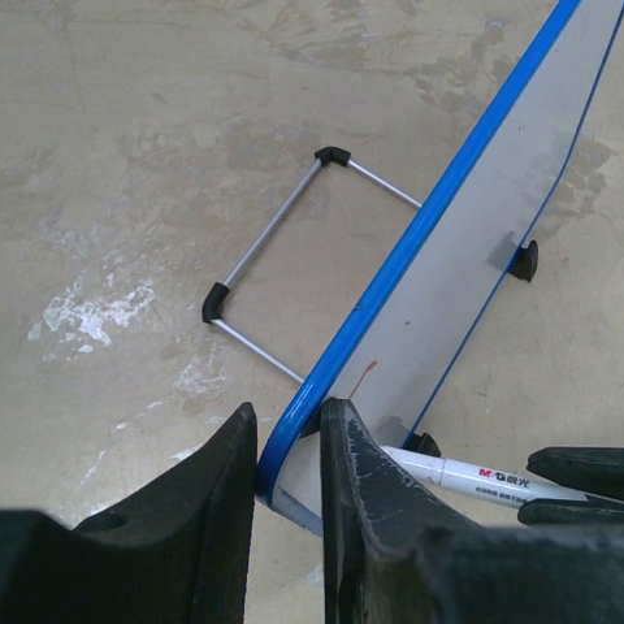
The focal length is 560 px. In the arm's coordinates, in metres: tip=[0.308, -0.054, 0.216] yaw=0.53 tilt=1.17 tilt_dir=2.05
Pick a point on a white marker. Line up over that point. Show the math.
White marker: at (486, 484)
Going straight down, the gripper lands at: (298, 408)
Error right in the image: about 0.059 m
Error up in the image: about -0.018 m
Image right, in the arm's axes = (cos(yaw), sin(yaw)) = (cos(0.53), sin(0.53)) = (0.863, 0.506)
Image up, in the arm's axes = (-sin(yaw), cos(yaw)) = (-0.506, 0.863)
Move = error right * image right + error up * image up = 0.059 * (0.863, 0.506) + (-0.018) * (-0.506, 0.863) = (0.060, 0.014) m
Target = tip + move = (0.308, -0.054) + (0.060, 0.014) = (0.368, -0.040) m
Length of the move = sqrt(0.060^2 + 0.014^2) = 0.062 m
Lined up already (within 0.02 m)? 0.062 >= 0.02, so no
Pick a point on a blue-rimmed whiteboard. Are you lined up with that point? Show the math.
Blue-rimmed whiteboard: at (386, 360)
Going straight down, the gripper lands at: (298, 408)
Error right in the image: about 0.028 m
Error up in the image: about 0.017 m
Image right, in the arm's axes = (cos(yaw), sin(yaw)) = (cos(0.53), sin(0.53)) = (0.863, 0.506)
Image up, in the arm's axes = (-sin(yaw), cos(yaw)) = (-0.506, 0.863)
Move = error right * image right + error up * image up = 0.028 * (0.863, 0.506) + 0.017 * (-0.506, 0.863) = (0.016, 0.029) m
Target = tip + move = (0.308, -0.054) + (0.016, 0.029) = (0.324, -0.025) m
Length of the move = sqrt(0.016^2 + 0.029^2) = 0.033 m
Lined up (within 0.02 m)? 0.033 >= 0.02, so no
